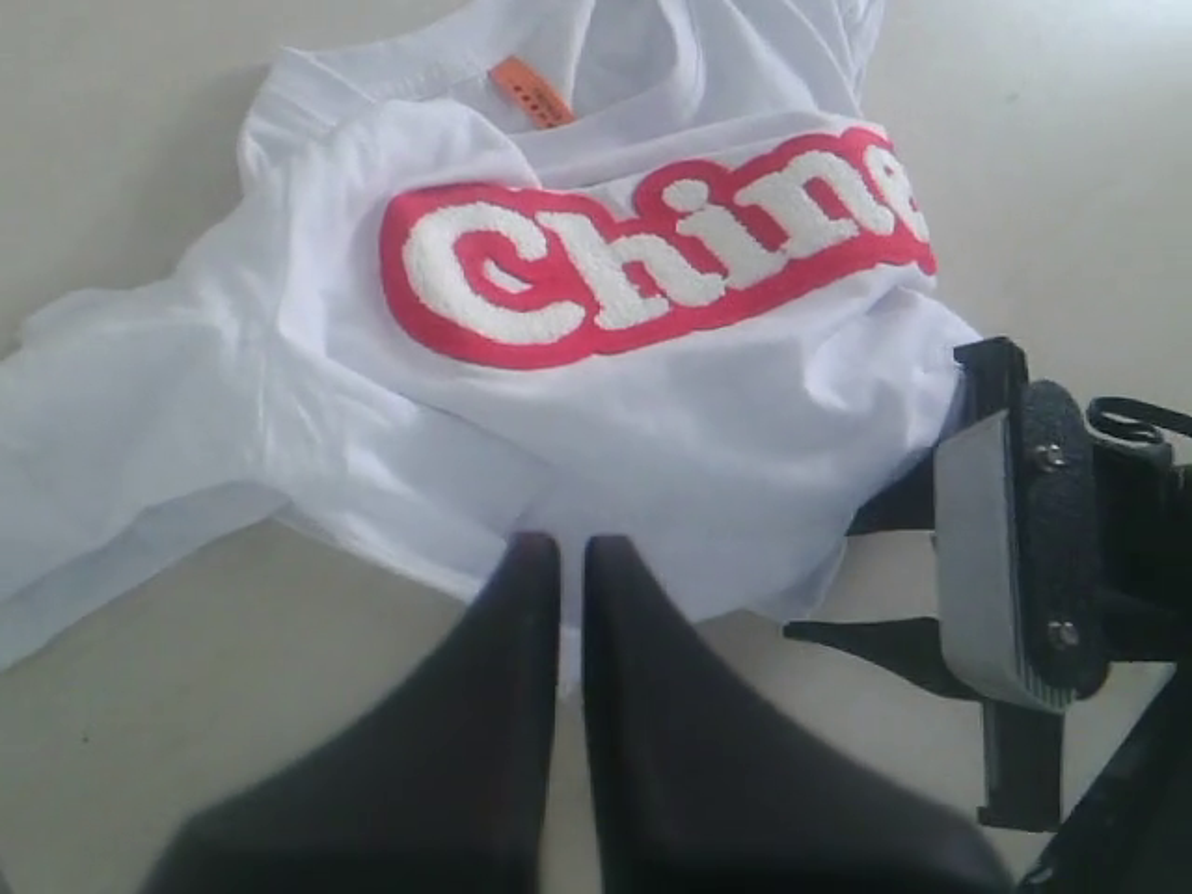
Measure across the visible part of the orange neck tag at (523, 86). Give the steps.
Physical span ≈ 3.4 cm
Endpoints: (500, 63), (561, 125)
Span in pixels = √((561 - 500)² + (125 - 63)²) = 87 px
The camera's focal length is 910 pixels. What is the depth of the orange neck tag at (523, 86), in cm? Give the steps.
Distance = focal length × physical span / span in pixels = 910 × 3.4 / 87 = 35.6 cm
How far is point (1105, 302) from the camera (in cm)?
48.9
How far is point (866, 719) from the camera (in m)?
0.412
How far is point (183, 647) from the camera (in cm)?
31.0
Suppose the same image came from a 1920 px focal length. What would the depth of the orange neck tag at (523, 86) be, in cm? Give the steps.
Distance = focal length × physical span / span in pixels = 1920 × 3.4 / 87 = 75.0 cm
